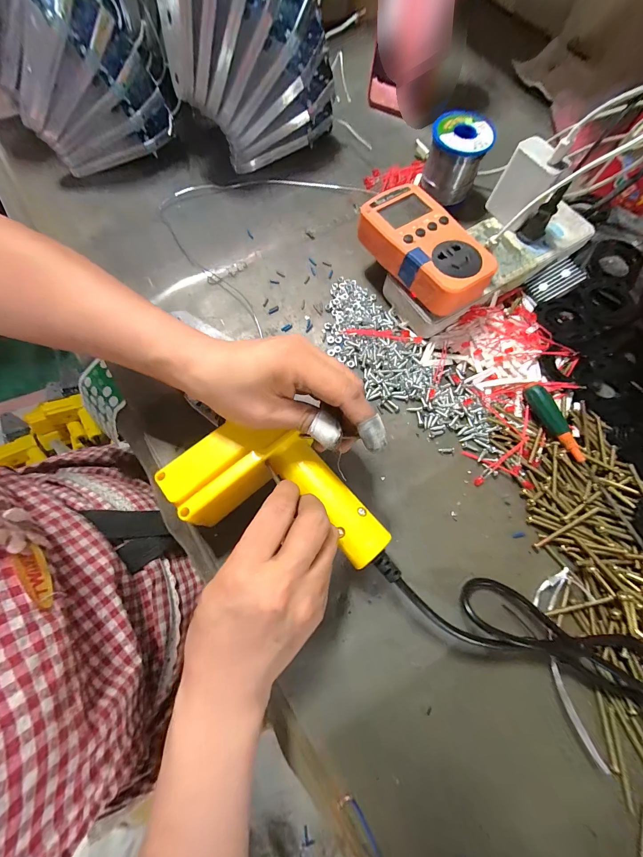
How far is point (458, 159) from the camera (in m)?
0.324
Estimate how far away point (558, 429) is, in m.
0.265
